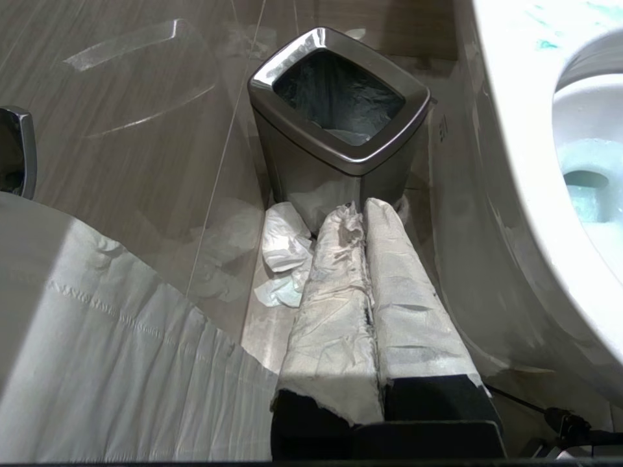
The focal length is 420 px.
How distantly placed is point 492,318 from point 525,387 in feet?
0.527

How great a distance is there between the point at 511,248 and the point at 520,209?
0.157ft

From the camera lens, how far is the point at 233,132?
24.33 inches

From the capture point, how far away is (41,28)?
0.251 meters

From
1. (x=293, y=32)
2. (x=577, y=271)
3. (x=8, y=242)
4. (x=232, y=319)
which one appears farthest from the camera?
(x=293, y=32)

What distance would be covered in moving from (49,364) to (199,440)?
0.560 ft

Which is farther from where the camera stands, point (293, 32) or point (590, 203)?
point (293, 32)

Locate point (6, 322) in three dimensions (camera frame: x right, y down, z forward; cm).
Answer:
(-9.2, 2.7, 13.0)

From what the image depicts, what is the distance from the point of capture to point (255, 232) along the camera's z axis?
776 millimetres

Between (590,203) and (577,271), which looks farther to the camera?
(590,203)

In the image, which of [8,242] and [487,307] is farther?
[487,307]

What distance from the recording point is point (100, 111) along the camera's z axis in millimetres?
307

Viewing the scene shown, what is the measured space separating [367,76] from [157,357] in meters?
0.532

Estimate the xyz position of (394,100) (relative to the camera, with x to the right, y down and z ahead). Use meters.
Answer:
(0.121, -0.191, 0.610)

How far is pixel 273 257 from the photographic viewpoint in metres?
0.778

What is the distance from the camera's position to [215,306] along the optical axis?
611mm

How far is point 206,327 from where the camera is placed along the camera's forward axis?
27.2cm

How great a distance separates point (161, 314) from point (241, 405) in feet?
0.689

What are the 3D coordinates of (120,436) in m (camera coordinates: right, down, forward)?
(-0.082, 0.087, 0.183)

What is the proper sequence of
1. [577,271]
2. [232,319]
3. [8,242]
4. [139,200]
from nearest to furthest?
[8,242] < [577,271] < [139,200] < [232,319]

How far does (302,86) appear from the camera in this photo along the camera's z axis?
65.8 cm

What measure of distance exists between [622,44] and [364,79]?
31.4 cm

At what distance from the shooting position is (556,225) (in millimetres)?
353
